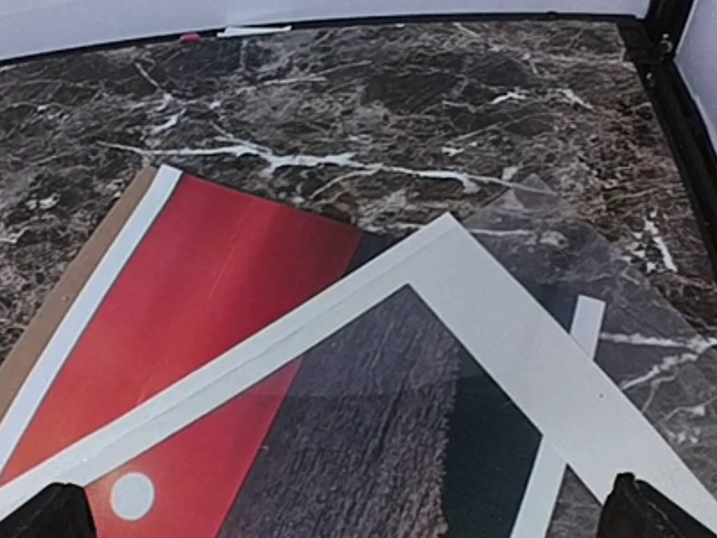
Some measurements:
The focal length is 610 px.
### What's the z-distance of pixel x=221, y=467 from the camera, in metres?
0.30 metres

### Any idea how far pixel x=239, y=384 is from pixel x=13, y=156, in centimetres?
28 centimetres

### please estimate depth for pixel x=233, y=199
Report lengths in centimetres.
39 centimetres

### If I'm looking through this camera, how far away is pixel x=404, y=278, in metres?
0.35 metres

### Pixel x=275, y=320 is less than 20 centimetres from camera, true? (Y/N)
N

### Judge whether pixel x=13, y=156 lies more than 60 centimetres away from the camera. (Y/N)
N

